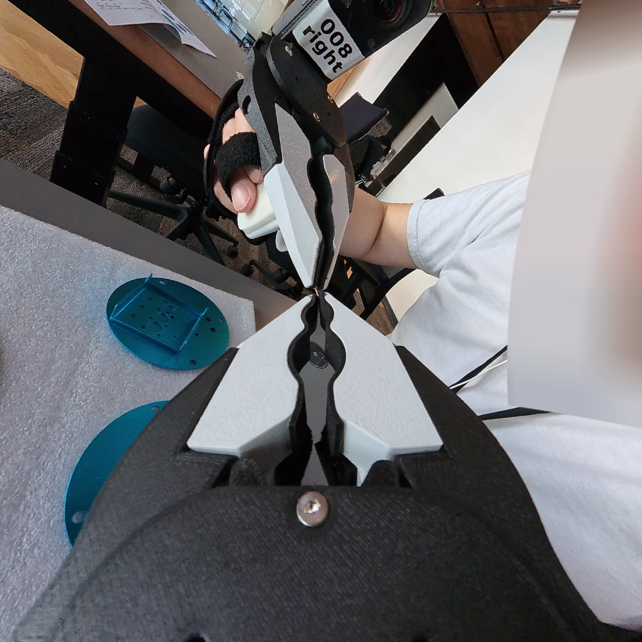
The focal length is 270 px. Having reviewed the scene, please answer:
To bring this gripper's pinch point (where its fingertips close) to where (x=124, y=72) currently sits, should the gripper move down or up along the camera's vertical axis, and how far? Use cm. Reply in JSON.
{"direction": "up", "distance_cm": 35.6}

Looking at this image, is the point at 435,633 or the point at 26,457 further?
the point at 26,457

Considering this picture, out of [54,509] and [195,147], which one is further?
[195,147]

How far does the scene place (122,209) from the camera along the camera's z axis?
1.224 metres

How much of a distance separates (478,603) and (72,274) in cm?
22.7

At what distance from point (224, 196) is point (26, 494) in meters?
0.183

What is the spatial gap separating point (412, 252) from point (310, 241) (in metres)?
0.288

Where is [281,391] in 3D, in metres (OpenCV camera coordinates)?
(-0.012, 0.021, 0.079)

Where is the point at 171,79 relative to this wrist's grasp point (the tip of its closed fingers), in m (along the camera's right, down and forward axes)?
(-0.215, -0.335, 0.236)

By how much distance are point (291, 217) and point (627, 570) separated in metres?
0.323

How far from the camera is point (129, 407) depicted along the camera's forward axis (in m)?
0.142

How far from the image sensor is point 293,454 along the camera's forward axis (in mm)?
193

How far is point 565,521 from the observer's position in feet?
0.673

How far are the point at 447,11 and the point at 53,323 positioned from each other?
6385 millimetres

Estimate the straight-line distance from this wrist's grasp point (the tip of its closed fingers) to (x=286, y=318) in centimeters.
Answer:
4.6

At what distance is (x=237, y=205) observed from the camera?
0.565ft

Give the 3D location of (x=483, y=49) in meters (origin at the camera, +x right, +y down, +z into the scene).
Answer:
(2.533, -4.247, 4.211)

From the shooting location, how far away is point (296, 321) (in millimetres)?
110

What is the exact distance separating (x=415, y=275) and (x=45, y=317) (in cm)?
304.7

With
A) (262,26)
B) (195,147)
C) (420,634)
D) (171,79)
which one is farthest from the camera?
(262,26)

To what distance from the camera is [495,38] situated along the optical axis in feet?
12.874

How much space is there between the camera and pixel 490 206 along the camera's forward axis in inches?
12.53

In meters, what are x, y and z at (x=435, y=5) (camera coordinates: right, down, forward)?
(1.698, -4.670, 3.983)

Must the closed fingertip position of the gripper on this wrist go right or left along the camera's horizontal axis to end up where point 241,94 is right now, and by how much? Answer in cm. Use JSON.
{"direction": "left", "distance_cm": 4.3}

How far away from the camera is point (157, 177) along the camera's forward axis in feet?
4.969

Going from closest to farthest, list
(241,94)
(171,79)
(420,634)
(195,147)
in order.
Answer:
(420,634), (241,94), (171,79), (195,147)

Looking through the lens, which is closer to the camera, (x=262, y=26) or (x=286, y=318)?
(x=286, y=318)
